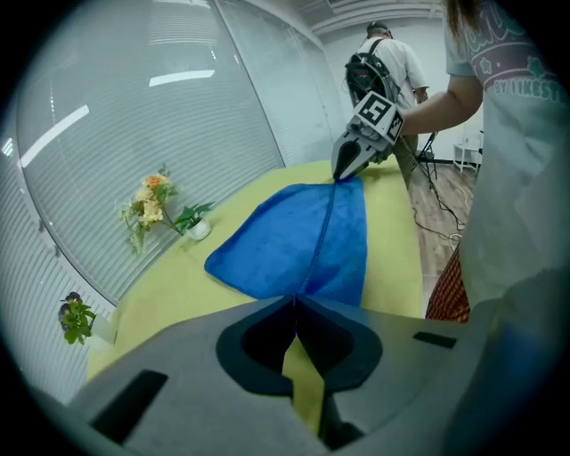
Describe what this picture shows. A fisheye view past a gripper's jaws shows a blue cloth on a yellow-green table, with a second hand-held gripper at its far edge, plants beside it and two people in the room.
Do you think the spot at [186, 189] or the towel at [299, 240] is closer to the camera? the towel at [299, 240]
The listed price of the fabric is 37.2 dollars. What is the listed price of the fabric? The fabric is listed at 37.2 dollars.
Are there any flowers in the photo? Yes, there are flowers in the photo.
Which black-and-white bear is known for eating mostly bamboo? The giant panda
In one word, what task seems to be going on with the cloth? Folding
